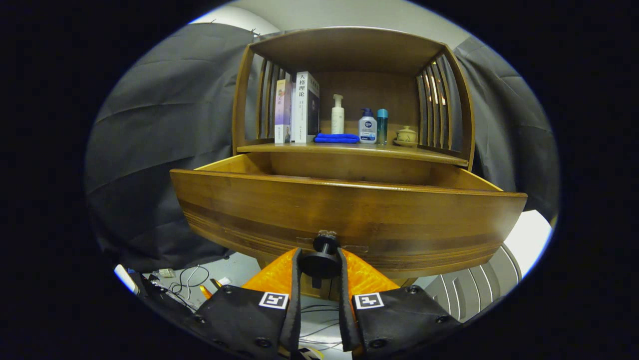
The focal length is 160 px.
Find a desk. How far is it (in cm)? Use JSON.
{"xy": [424, 154], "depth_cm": 28.1}
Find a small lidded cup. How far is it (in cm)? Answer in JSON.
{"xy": [406, 135], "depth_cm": 47.6}
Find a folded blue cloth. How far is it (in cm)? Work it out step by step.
Location: (336, 136)
Endpoints: (315, 137), (359, 138)
Span in the image = √((359 − 315)² + (138 − 137)²) = 44 px
Physical span ≈ 13.3 cm
Distance = focal length × physical span / span in the image = 160 × 13.3 / 44 = 48.4 cm
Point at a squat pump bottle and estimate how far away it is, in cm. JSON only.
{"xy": [367, 127], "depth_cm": 48.4}
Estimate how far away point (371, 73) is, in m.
0.493
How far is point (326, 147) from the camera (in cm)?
32.3
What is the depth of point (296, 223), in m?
0.157
